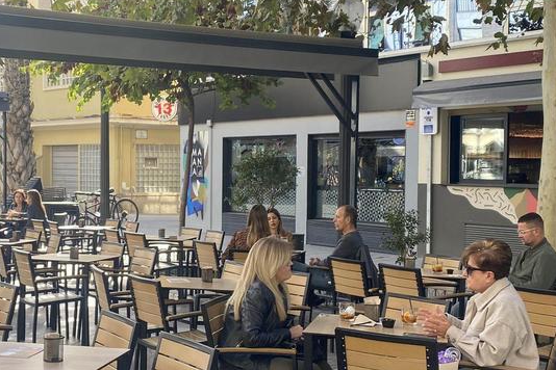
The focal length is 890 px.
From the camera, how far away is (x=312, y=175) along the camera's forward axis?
65.7 feet

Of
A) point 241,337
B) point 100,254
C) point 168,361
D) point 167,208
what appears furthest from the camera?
point 167,208

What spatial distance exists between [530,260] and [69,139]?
2822 cm

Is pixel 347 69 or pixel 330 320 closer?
pixel 330 320

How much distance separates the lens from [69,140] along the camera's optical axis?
111 ft

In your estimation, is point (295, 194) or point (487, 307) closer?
point (487, 307)

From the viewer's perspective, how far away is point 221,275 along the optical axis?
28.3ft

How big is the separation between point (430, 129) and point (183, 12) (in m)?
5.56

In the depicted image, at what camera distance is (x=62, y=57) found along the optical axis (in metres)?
8.80

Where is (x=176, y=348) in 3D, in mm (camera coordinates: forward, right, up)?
(4373, -504, -812)

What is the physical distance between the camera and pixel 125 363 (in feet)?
15.1

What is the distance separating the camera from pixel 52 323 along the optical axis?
8682 mm

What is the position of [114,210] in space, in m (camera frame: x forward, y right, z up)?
(25.84, -4.82, -0.75)

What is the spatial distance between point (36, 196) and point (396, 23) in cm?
809

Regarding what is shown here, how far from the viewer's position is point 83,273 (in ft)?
30.3

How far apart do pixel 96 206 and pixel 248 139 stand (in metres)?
5.57

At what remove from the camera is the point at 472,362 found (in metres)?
5.04

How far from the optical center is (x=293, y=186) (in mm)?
18749

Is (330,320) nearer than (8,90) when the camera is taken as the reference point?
Yes

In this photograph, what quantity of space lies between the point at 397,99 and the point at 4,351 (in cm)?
1413

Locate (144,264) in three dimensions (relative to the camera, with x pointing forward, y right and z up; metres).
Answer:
(9.33, -1.42, -0.84)

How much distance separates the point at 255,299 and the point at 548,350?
2163mm

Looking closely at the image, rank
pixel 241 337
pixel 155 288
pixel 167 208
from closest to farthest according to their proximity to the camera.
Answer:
pixel 241 337
pixel 155 288
pixel 167 208
